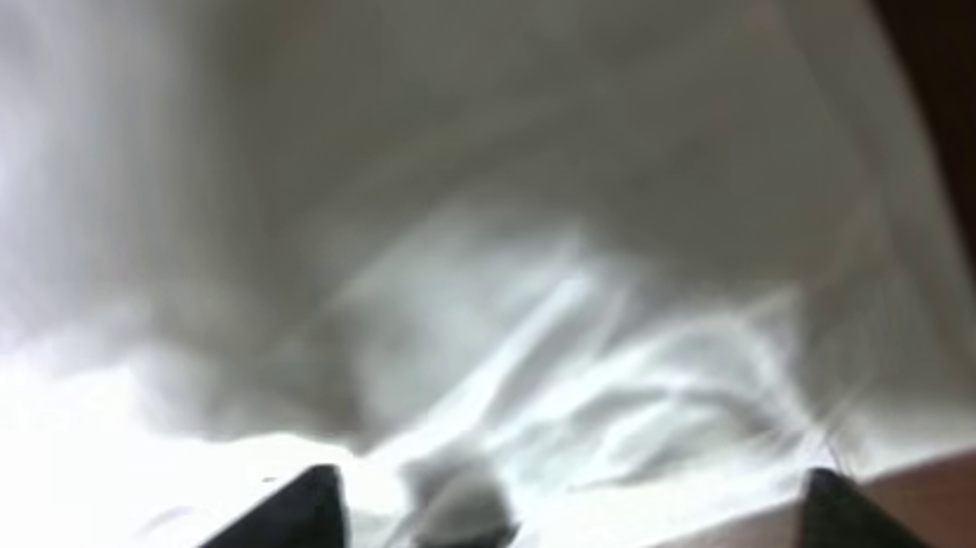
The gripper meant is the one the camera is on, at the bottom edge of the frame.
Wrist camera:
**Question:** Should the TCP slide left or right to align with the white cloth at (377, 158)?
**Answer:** Left

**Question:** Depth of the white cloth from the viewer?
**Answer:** Approximately 10.6 centimetres

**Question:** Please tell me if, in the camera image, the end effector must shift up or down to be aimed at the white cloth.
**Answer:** Up

